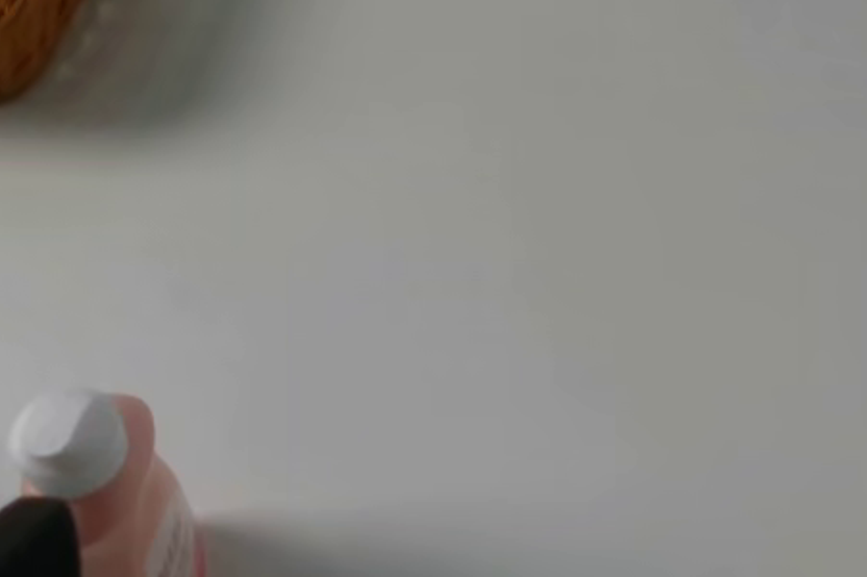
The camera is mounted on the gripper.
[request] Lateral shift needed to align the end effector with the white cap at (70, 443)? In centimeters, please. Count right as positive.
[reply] -10
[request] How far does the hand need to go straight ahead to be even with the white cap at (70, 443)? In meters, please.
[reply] 0.16
